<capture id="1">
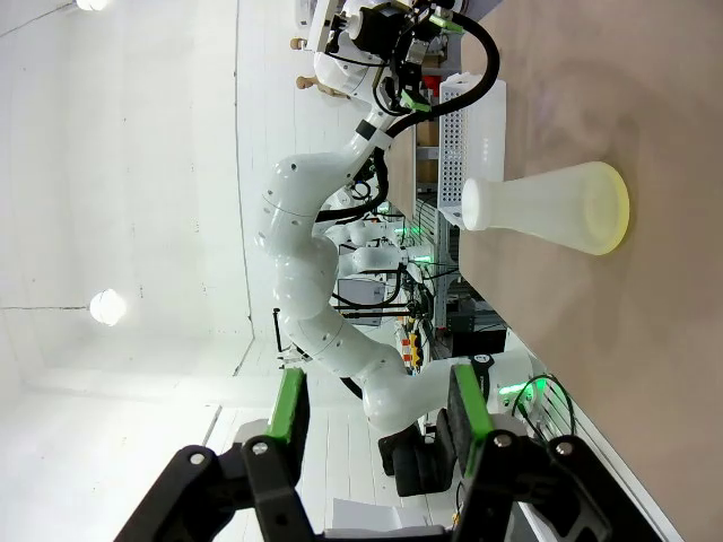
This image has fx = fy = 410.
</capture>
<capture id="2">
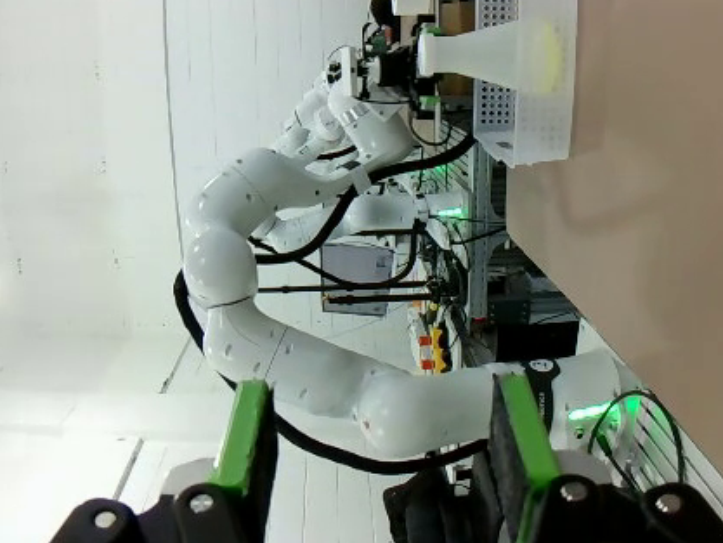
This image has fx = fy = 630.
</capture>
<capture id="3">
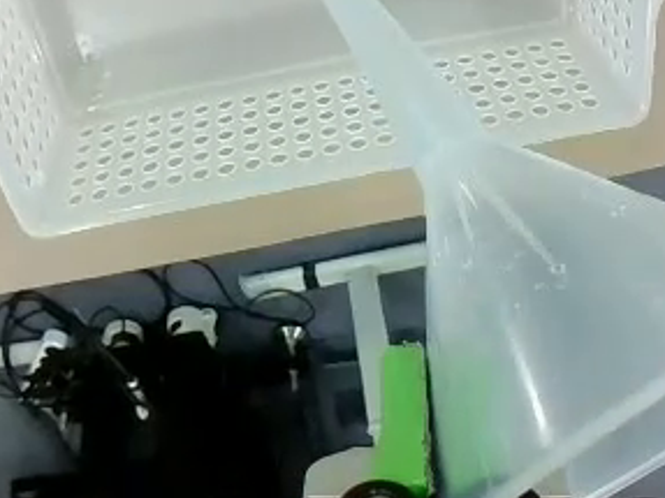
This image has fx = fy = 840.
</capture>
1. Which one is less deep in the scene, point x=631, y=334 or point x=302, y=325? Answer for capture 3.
point x=631, y=334
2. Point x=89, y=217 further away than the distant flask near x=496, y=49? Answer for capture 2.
yes
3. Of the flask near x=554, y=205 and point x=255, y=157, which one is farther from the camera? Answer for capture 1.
point x=255, y=157
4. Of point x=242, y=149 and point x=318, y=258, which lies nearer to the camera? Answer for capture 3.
point x=242, y=149
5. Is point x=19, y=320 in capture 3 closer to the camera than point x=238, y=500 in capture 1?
no
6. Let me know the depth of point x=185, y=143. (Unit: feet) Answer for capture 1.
12.1 feet
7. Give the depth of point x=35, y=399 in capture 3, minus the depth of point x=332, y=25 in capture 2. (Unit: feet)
-6.5 feet
